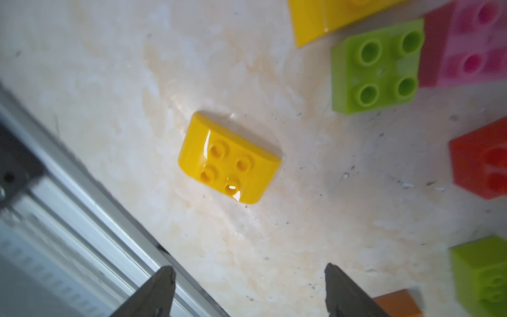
- Distance of the lime brick located at x=375, y=58 from the lens? Use a full sentence.
- The range from the camera to the lime brick located at x=375, y=58 is 8 centimetres.
- What do the fingertips have to move, sideways, up/down and forward/back, to reach the yellow lego brick located at x=224, y=161? Use a full sentence.
- The arm brings its fingertips to the yellow lego brick located at x=224, y=161 by translating the gripper 2 centimetres left, 4 centimetres up and 3 centimetres forward.
- How much should the claw move across and up or down to aim at the lime brick located at x=375, y=58? Use a full sentence.
- The planar move that aligns the end effector with the lime brick located at x=375, y=58 is 5 centimetres right and 9 centimetres up.
